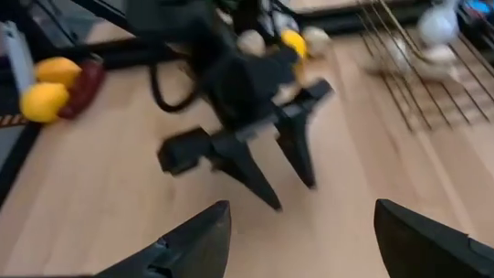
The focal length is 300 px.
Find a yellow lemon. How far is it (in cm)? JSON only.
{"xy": [46, 96], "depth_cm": 45.0}
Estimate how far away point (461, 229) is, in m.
0.306
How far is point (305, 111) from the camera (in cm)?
29.7
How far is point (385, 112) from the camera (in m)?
0.415
